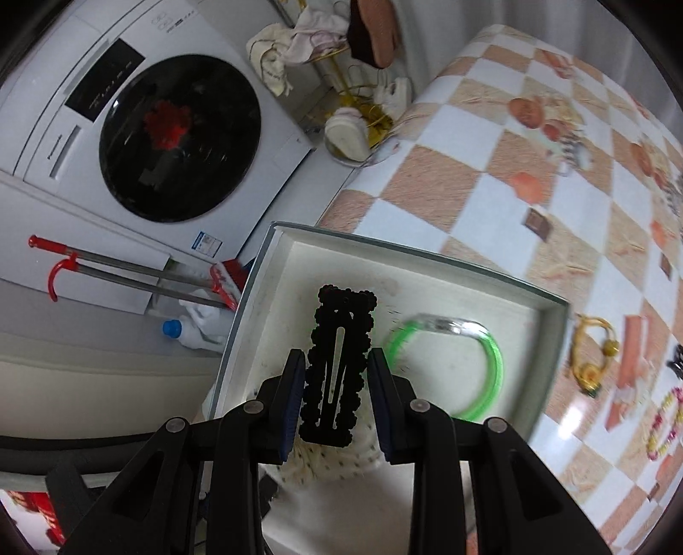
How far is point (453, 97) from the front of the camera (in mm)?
193

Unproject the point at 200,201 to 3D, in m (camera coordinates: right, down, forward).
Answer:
(-0.406, -0.273, 0.689)

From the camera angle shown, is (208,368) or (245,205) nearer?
(208,368)

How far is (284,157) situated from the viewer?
855mm

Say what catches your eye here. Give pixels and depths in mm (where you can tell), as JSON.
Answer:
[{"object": "checkered tablecloth", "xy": [490, 179], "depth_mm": 170}, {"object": "black bumpy-edged snap clip", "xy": [337, 366], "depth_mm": 126}, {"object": "cream polka-dot scrunchie", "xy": [333, 460], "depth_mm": 147}, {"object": "beaded bracelet", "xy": [666, 419]}, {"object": "open white box", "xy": [427, 255], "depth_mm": 147}, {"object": "green bangle", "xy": [490, 354]}]

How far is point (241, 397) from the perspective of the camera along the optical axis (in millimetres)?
206

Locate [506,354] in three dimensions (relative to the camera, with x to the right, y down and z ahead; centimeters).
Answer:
(11.4, 4.2, 14.3)

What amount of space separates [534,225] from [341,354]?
0.172 m

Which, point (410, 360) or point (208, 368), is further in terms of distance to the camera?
point (208, 368)

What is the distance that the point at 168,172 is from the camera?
1.799 feet

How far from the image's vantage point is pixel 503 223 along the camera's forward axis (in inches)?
6.37

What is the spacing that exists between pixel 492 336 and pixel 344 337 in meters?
0.103

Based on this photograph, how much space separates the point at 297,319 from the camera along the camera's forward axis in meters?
0.201

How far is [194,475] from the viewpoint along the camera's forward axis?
0.054m

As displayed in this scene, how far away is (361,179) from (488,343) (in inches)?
6.51

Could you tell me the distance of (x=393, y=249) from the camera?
0.509 feet

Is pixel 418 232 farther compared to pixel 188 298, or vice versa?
pixel 188 298

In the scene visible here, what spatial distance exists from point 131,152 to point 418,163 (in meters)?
0.651
